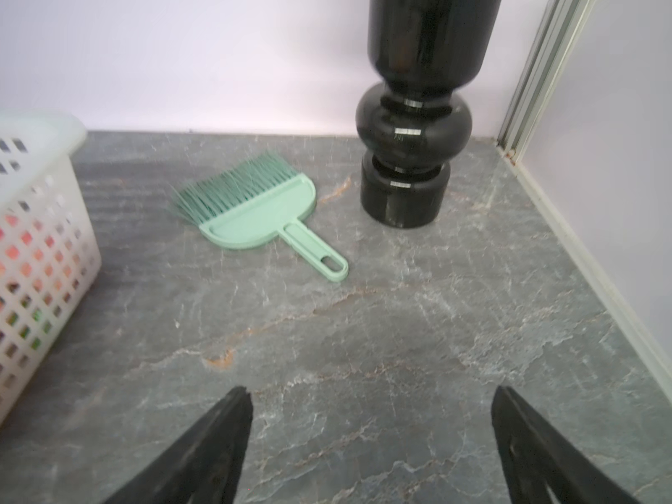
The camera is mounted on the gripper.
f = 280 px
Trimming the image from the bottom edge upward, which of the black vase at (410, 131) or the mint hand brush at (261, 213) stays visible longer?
the black vase
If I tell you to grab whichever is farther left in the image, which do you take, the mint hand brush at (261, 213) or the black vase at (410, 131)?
the mint hand brush
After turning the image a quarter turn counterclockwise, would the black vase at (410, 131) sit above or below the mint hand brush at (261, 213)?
above
